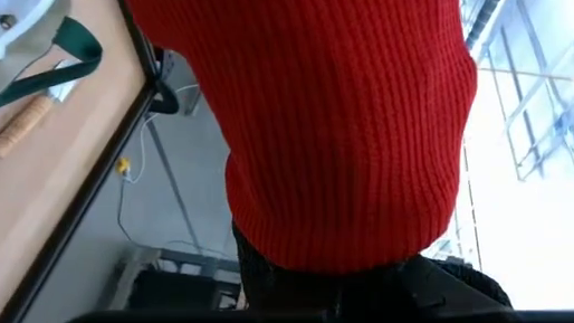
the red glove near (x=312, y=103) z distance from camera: 0.2ft
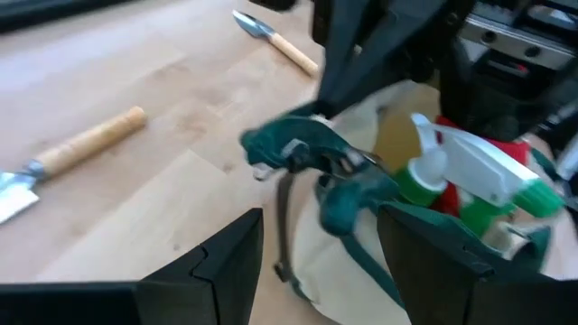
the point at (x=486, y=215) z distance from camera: 0.5ft
